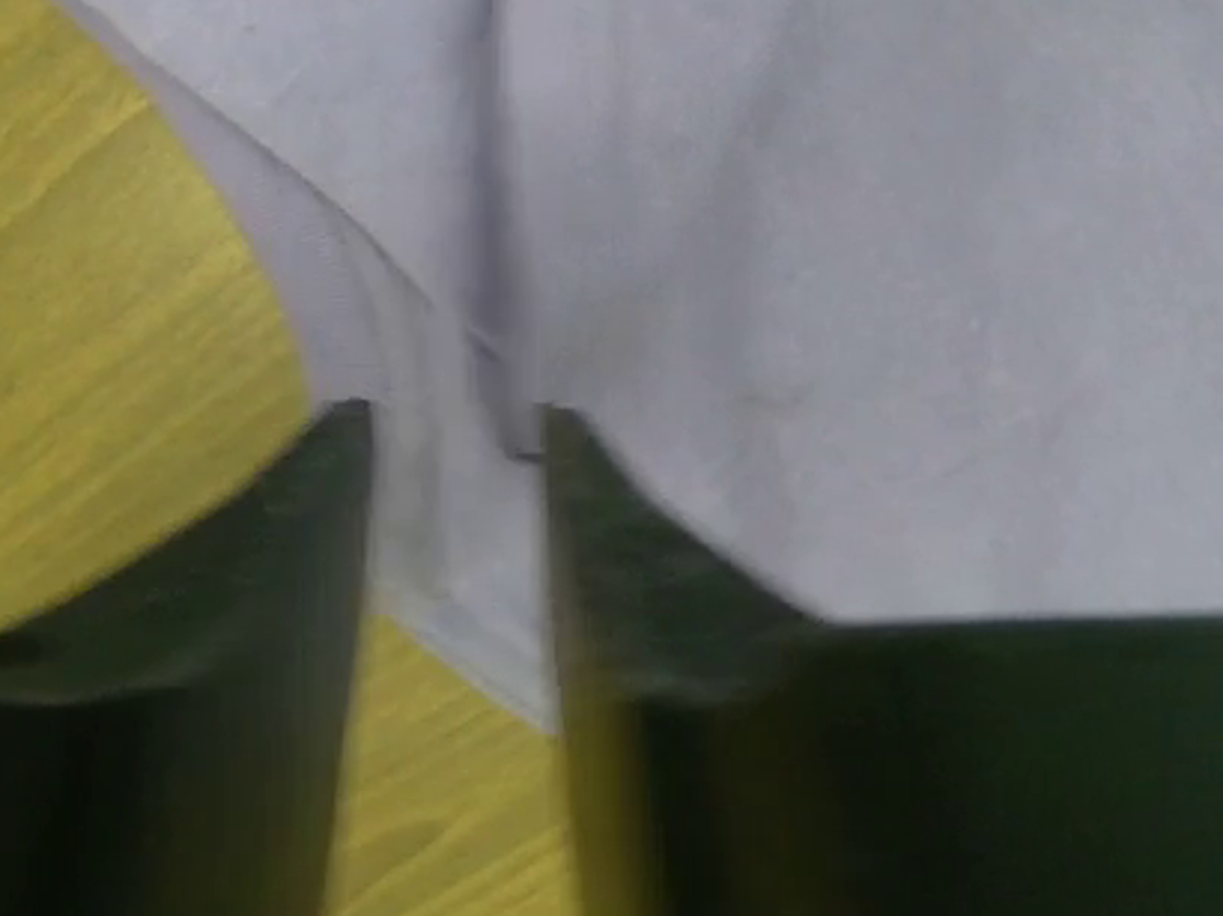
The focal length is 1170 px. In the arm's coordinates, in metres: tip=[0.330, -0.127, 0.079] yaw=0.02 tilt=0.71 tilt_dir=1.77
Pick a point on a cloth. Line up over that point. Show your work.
Cloth: pixel (466, 463)
Going straight down, the gripper lands at: (519, 321)
Error right in the image ~ -0.010 m
Error up in the image ~ -0.028 m
Image right, in the arm's axes = (cos(yaw), sin(yaw)) = (cos(0.02), sin(0.02)) = (1.000, 0.020)
Image up, in the arm's axes = (-sin(yaw), cos(yaw)) = (-0.020, 1.000)
Move = error right * image right + error up * image up = -0.010 * (1.000, 0.020) + (-0.028) * (-0.020, 1.000) = (-0.009, -0.028) m
Goal = tip + move = (0.330, -0.127) + (-0.009, -0.028) = (0.321, -0.155) m
Distance to move = sqrt((-0.009)**2 + (-0.028)**2) = 0.029 m
Lined up to begin with (within 0.02 m)? 0.029 >= 0.02, so no
